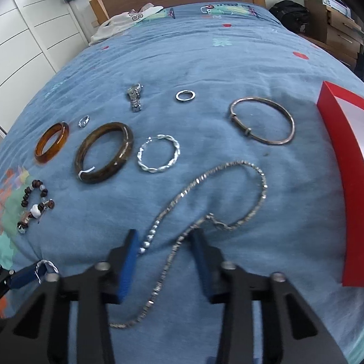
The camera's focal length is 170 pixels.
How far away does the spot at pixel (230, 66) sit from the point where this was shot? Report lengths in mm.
Approx. 215 mm
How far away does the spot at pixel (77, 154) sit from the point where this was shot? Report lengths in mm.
Approx. 173 mm
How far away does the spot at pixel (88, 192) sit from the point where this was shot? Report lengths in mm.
Approx. 148 mm
